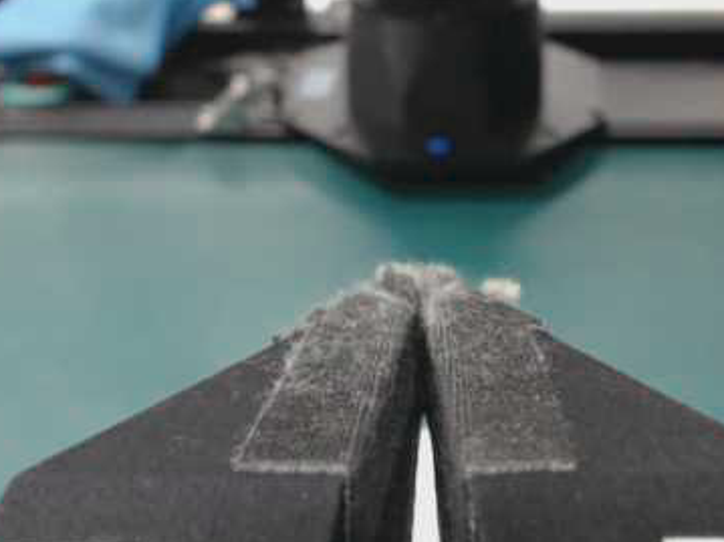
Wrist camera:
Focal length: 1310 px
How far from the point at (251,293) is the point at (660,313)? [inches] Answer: 8.2
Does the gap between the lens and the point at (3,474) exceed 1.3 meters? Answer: nope
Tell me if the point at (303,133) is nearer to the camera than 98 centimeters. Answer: yep
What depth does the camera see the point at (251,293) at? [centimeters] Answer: 67.3
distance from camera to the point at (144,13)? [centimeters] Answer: 85.3
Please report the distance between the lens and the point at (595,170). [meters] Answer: 0.779
